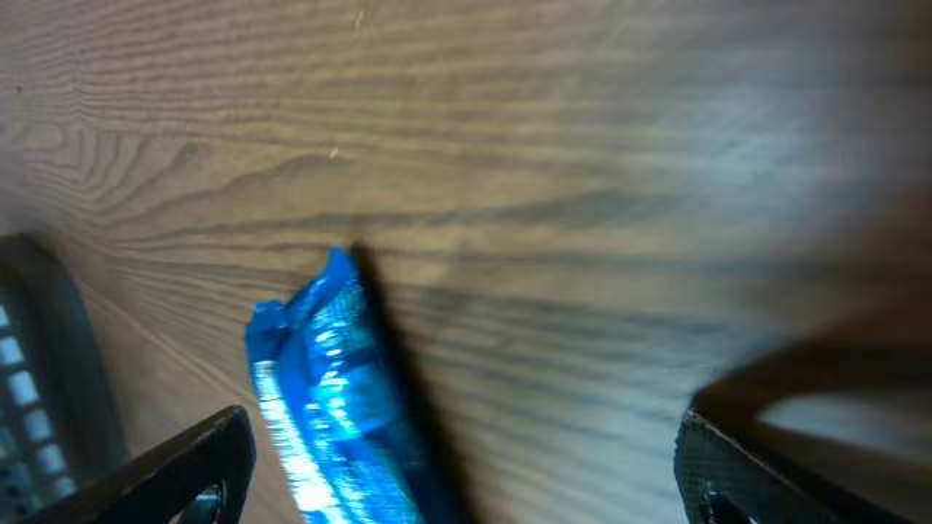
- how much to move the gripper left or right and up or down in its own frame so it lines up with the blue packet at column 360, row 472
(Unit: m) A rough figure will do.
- left by 0.03m, then down by 0.04m
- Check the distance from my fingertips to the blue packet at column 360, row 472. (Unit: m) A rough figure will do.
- 0.06m
